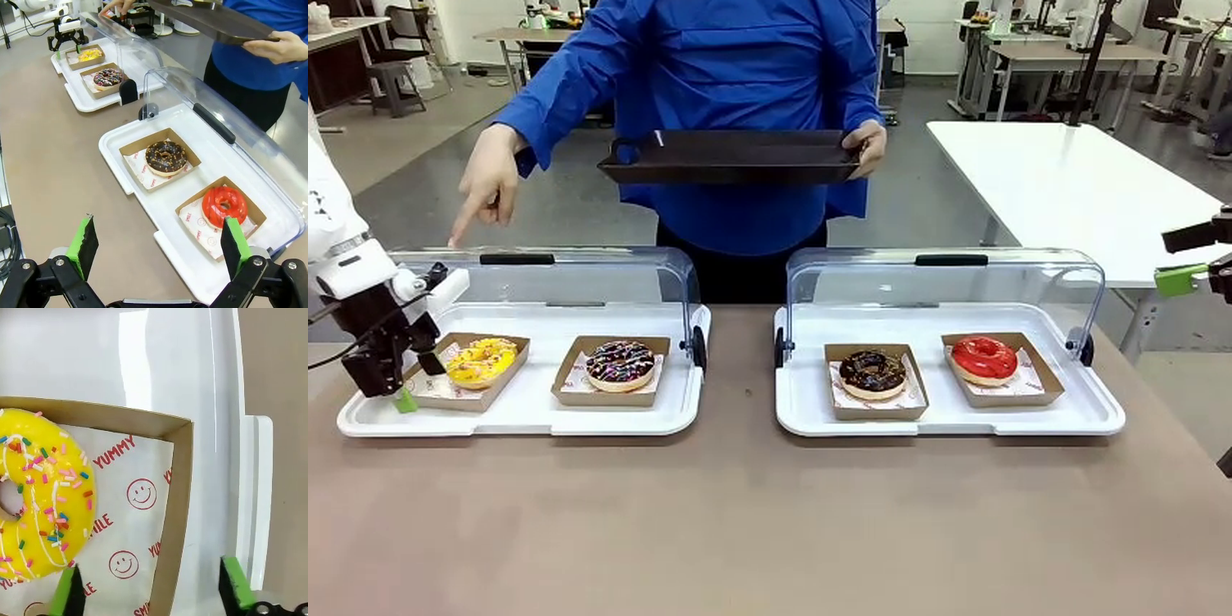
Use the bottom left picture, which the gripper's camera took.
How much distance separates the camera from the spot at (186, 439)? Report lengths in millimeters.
Around 154 mm.

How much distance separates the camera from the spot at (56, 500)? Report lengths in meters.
Around 0.131 m.

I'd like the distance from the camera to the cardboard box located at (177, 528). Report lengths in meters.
Around 0.157 m.

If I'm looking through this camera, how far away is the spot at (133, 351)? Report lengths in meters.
Around 0.166 m.

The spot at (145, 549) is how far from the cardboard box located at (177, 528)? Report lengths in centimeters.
Around 3.0 cm.

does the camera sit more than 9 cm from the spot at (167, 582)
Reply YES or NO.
YES.

